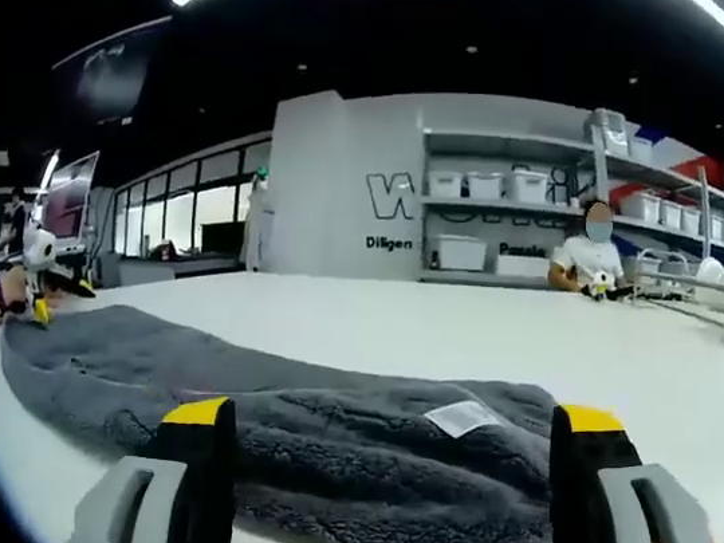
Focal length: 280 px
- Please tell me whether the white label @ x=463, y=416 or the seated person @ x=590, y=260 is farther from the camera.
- The seated person
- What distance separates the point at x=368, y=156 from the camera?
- Approx. 273 cm
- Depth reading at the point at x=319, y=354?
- Approx. 31 cm
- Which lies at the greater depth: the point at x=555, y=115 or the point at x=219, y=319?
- The point at x=555, y=115
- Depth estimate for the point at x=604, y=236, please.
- Approx. 133 cm
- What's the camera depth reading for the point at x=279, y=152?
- Approx. 282 cm
